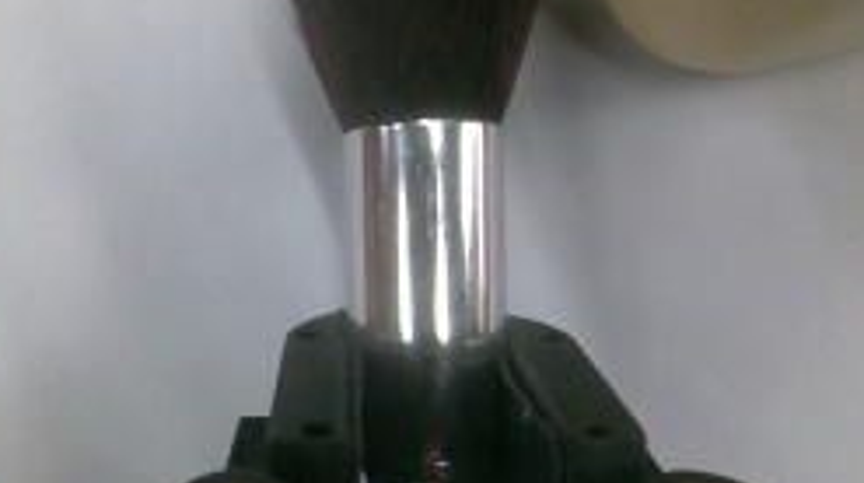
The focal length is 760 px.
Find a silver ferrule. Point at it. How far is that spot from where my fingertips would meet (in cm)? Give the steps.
Where the fingertips would meet: at (415, 375), depth ≈ 11.2 cm
Silver ferrule: at (425, 302), depth ≈ 8.5 cm
Ahead = object depth - fingertip depth = 8.5 - 11.2 = -2.7 cm
Right of the fingertips ≈ -0.1 cm
Down from the fingertips ≈ -1.0 cm
Straight-line distance = sqrt(ahead^2 + right^2 + down^2) = sqrt((-2.7)^2 + (-0.1)^2 + (-1.0)^2) = 2.9 cm
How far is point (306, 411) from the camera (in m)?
0.08
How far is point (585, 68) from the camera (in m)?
0.12
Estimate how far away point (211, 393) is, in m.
0.12
